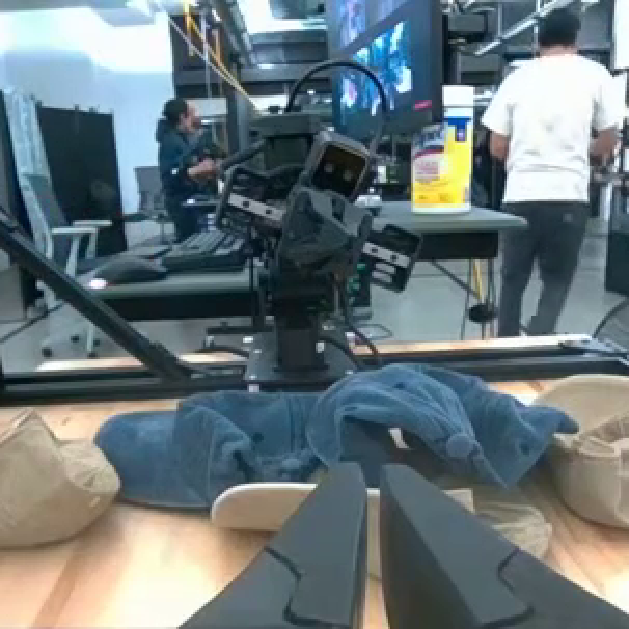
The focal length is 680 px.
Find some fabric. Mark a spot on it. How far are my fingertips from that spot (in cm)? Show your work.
Where the fingertips would meet: at (374, 494), depth ≈ 10.9 cm
Fabric: at (239, 436), depth ≈ 49.5 cm
Ahead = object depth - fingertip depth = 49.5 - 10.9 = 38.6 cm
Right of the fingertips ≈ -6.1 cm
Down from the fingertips ≈ 2.4 cm
Total distance = √(ahead² + right² + down²) = √(38.6² + (-6.1)² + 2.4²) = 39.2 cm
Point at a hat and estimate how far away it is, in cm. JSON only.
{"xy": [13, 490], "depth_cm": 45.1}
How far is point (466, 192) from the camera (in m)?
1.21
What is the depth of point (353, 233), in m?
0.55
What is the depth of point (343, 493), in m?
0.09
